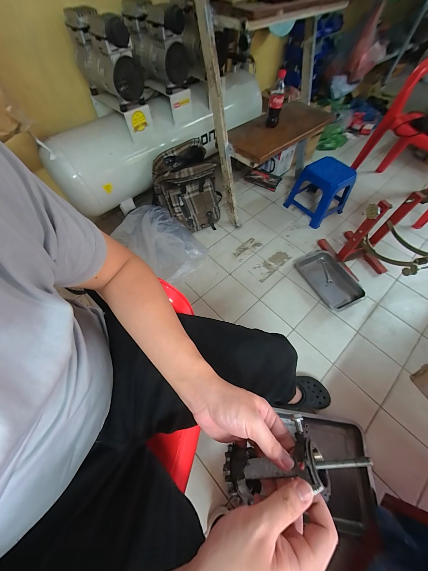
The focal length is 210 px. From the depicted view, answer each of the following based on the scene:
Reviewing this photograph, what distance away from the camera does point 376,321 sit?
0.913 m

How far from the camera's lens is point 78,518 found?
256 millimetres

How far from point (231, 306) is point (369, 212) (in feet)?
2.111

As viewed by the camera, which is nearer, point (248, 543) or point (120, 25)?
point (248, 543)

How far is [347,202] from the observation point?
124.1 centimetres

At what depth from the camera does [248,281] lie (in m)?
1.046

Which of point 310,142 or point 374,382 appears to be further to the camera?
point 310,142

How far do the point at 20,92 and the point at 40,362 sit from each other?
1068 mm

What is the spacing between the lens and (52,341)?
198 mm

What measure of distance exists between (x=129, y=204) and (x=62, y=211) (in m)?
0.955

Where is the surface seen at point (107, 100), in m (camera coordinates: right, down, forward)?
(-0.404, -0.705, 0.807)

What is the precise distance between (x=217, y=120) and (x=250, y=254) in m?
0.601

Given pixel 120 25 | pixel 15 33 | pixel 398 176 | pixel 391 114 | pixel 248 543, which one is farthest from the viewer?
pixel 398 176

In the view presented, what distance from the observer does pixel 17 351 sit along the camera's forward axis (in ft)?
0.573

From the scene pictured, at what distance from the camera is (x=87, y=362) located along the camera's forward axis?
0.928 feet

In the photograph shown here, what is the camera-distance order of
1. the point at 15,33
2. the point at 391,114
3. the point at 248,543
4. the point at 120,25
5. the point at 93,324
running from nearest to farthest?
the point at 248,543, the point at 93,324, the point at 120,25, the point at 15,33, the point at 391,114

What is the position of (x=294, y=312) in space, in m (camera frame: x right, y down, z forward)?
(0.360, 0.119, 0.949)

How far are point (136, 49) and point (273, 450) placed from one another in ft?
4.018

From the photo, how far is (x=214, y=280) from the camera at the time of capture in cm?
104.8

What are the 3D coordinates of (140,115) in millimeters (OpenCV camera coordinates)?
(-289, -669, 835)

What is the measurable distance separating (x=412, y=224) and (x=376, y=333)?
27.75 inches

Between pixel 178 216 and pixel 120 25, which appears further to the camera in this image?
pixel 178 216

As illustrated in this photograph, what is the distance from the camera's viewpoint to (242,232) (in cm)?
119.3
